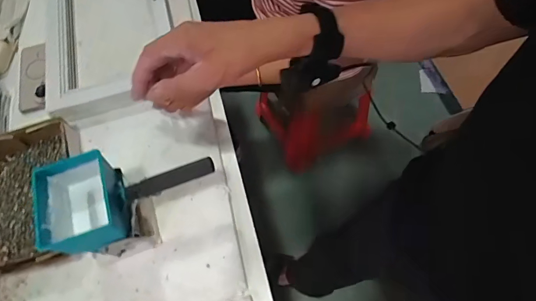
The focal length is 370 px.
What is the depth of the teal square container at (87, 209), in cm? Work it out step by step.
Opposite edges: (92, 150), (91, 252)
True size ~ 14.0 cm
Size in the image = sqrt((92 - 91)**2 + (252 - 150)**2) = 102 px
Depth = focal length * true size / size in the image = 370 * 14.0 / 102 = 50.8 cm
